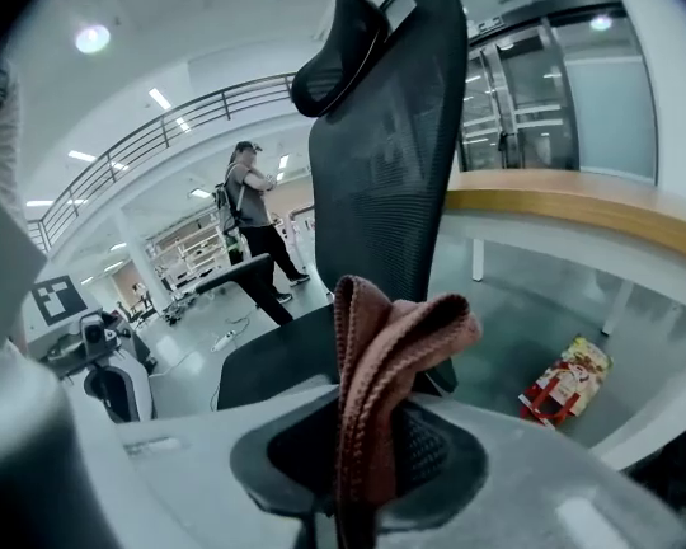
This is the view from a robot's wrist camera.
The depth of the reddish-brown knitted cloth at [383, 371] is 0.073 meters.
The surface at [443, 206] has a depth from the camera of 0.172 meters.
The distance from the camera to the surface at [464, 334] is 0.074 meters.
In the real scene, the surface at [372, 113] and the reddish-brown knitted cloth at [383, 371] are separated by 0.324 meters, point to point.
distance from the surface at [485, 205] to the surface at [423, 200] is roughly 0.069 meters
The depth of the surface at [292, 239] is 1.709 meters.
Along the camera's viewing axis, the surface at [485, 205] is 0.169 meters out.
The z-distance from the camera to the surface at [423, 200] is 0.187 meters.
